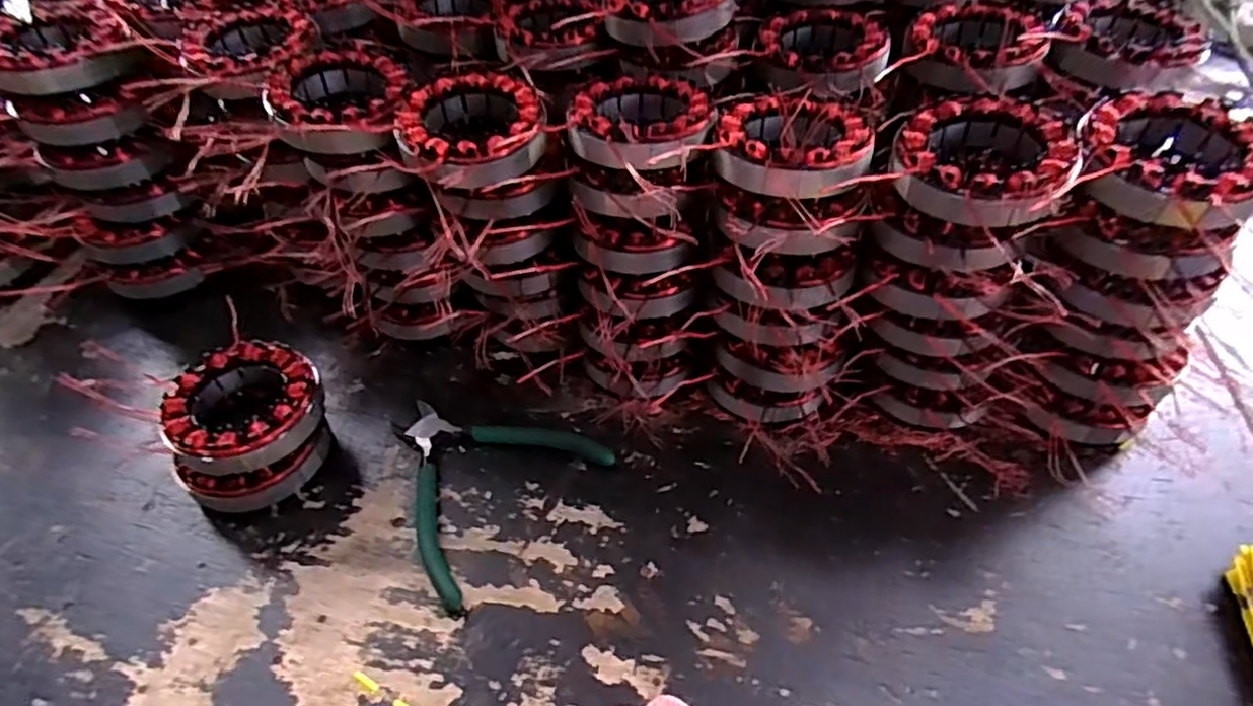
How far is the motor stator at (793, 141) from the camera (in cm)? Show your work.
Edge pixels: (712, 145), (873, 150)
Physical span parallel to the image plane ≈ 9.2 cm
Apparent span = √((873 − 712)² + (150 − 145)²) = 161 px
Focal length ≈ 670 px
Depth = focal length × physical span / apparent span = 670 × 9.2 / 161 = 38.3 cm
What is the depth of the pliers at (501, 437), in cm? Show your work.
Edge pixels: (417, 465), (615, 465)
Physical span parallel to the image plane ≈ 12.9 cm
Apparent span = 615 − 417 = 198 px
Depth = focal length × physical span / apparent span = 670 × 12.9 / 198 = 43.7 cm
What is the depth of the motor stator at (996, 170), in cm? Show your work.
Edge pixels: (887, 166), (1080, 166)
Physical span parallel to the image plane ≈ 10.3 cm
Apparent span = 1080 − 887 = 193 px
Depth = focal length × physical span / apparent span = 670 × 10.3 / 193 = 35.8 cm
